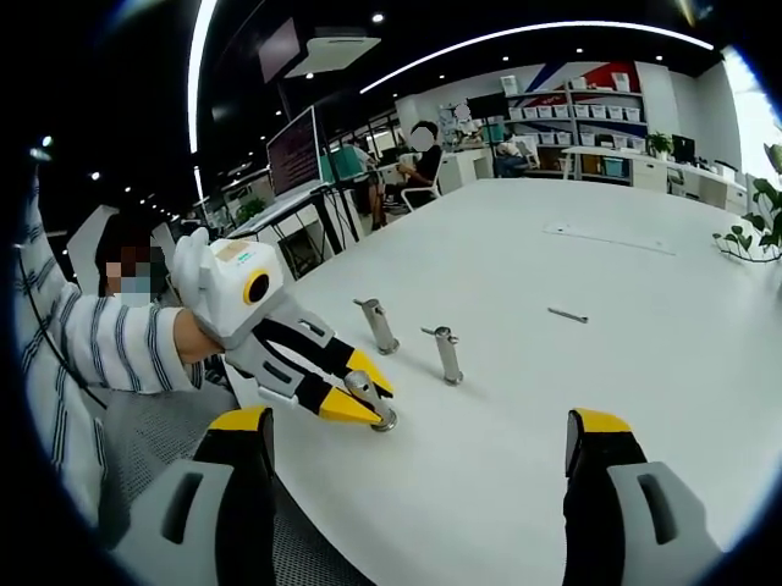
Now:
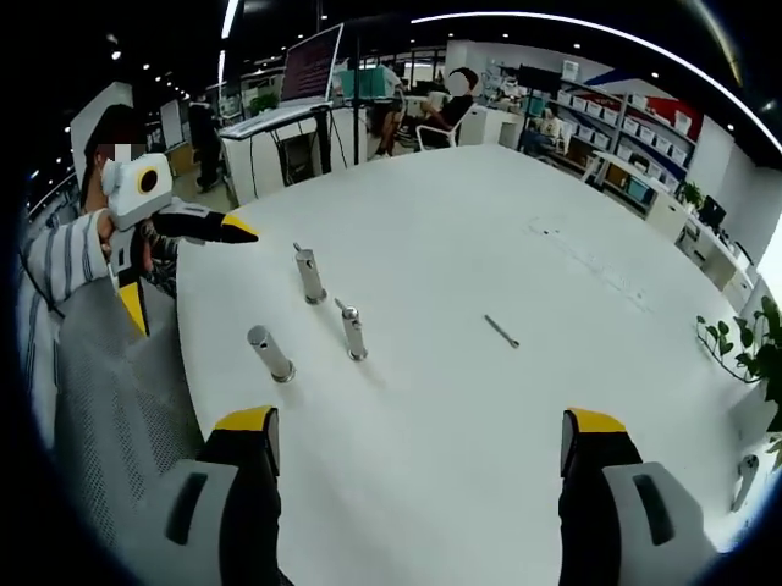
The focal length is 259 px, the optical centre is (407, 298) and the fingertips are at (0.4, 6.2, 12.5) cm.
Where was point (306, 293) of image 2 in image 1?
[378, 346]
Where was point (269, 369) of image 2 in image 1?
[370, 420]
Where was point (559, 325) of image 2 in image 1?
[609, 293]
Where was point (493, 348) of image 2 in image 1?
[567, 331]
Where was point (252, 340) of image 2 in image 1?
[351, 386]
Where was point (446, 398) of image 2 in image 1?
[550, 384]
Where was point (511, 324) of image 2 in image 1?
[572, 305]
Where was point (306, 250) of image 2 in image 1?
[370, 301]
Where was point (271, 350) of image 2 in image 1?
[373, 394]
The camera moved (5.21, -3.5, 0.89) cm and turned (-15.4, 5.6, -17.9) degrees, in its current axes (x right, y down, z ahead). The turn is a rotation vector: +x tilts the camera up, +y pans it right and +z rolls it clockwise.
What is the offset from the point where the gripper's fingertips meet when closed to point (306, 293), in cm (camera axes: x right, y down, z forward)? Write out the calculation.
Same point in image 1: (378, 346)
Lens distortion: too large to triangulate
Depth by eye ≈ 27.7 cm
Right of the camera ≈ -11.4 cm
Down from the camera ≈ -0.5 cm
Offset = (right, down, depth) − fingertips = (-11.4, -0.5, 27.7) − (0.4, 6.2, 12.5) = (-11.8, -6.7, 15.2) cm
Between the fingers? no
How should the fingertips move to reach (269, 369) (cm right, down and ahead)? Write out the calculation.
Same point in image 1: (370, 420)
Lens distortion: too large to triangulate
Depth by eye ≈ 20.2 cm
Right of the camera ≈ -12.4 cm
Down from the camera ≈ 6.4 cm
Offset = (right, down, depth) − fingertips = (-12.4, 6.4, 20.2) − (0.4, 6.2, 12.5) = (-12.8, 0.2, 7.7) cm
Between the fingers? no
